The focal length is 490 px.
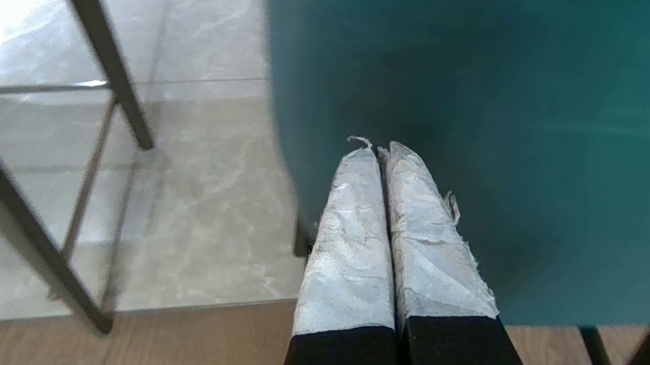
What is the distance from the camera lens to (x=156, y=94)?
1195mm

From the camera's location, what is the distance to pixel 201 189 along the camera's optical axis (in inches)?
39.72

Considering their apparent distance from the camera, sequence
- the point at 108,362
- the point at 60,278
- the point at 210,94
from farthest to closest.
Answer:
the point at 210,94 > the point at 108,362 > the point at 60,278

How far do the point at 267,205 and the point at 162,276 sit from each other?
0.241m

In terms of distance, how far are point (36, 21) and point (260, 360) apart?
117.0cm

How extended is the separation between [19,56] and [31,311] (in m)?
0.767

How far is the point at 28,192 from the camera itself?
0.986 m

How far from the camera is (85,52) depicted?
1294 mm

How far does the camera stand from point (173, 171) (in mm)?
1037

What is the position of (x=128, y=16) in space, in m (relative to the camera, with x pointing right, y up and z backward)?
(-0.558, 0.473, -1.408)

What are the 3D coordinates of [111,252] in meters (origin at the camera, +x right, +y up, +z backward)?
(-0.392, -0.131, -0.905)

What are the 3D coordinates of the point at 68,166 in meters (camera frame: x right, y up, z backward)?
(-0.537, 0.033, -1.033)

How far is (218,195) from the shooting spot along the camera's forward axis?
99.8cm

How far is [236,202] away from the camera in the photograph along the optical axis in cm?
99.1

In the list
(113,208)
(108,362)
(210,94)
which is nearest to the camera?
(108,362)

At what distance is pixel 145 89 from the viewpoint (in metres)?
1.207

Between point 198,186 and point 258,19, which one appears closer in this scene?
point 198,186

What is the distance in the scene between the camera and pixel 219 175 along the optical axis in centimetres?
103.4

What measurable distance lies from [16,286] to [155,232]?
0.245 meters

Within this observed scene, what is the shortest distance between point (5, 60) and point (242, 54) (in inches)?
23.58

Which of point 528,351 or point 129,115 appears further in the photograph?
point 129,115

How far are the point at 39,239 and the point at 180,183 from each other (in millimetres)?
421

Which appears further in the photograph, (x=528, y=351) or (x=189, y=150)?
(x=189, y=150)
